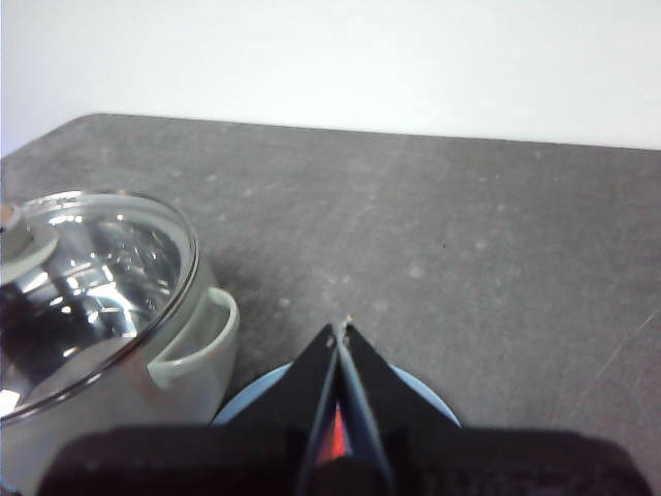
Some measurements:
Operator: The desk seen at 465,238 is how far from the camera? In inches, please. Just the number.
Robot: 21.3
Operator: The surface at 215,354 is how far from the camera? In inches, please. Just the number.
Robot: 11.5
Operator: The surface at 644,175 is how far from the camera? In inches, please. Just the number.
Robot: 24.1
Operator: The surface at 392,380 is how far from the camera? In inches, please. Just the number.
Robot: 3.8
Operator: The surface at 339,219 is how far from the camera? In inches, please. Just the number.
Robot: 23.4
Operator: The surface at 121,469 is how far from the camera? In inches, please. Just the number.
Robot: 2.0
